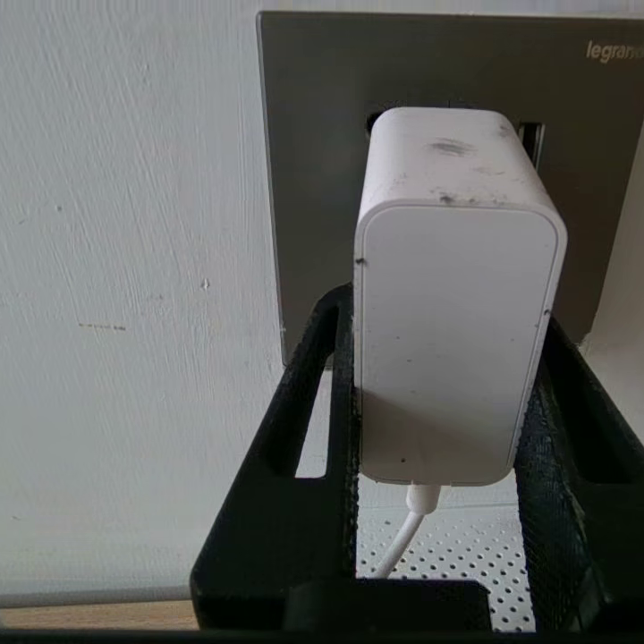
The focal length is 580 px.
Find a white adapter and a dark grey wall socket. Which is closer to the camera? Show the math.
White adapter: pixel (460, 233), depth ≈ 8.2 cm
Dark grey wall socket: pixel (546, 70), depth ≈ 12.8 cm
Compare the depths: 8.2 < 12.8
Closer: white adapter
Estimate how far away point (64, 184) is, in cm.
14.3
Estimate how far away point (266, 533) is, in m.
0.072
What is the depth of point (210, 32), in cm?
12.8
